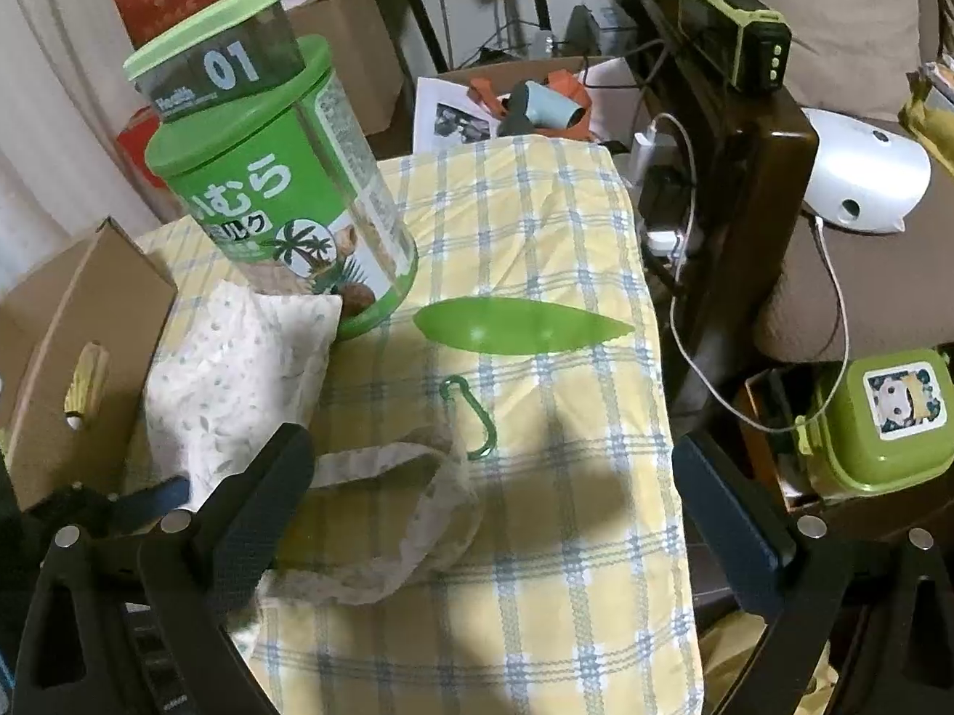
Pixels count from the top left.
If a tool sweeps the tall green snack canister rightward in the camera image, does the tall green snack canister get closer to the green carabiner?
yes

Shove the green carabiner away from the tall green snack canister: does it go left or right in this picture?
right

